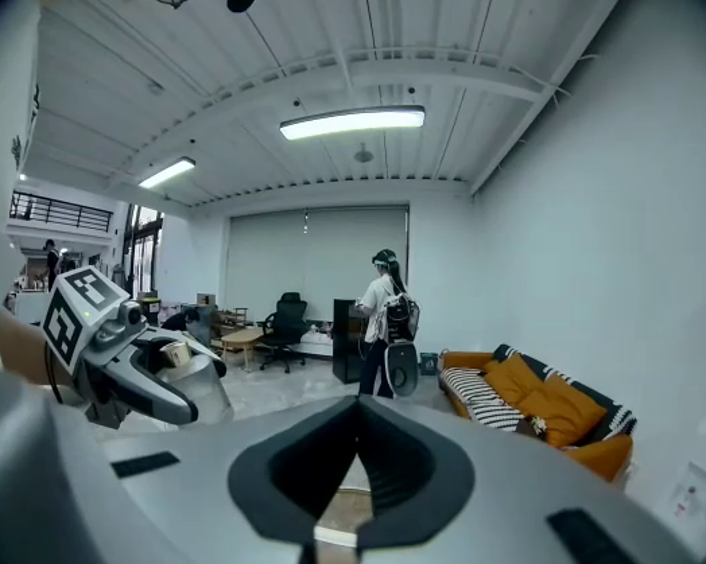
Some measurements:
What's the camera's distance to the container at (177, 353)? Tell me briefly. About 0.16 m from the camera.
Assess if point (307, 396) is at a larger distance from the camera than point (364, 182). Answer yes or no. no
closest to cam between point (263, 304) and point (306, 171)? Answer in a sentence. Point (306, 171) is nearer.
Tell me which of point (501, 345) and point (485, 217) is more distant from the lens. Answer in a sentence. My answer is point (485, 217).
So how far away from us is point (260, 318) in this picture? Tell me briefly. Looks like 3.73 m.
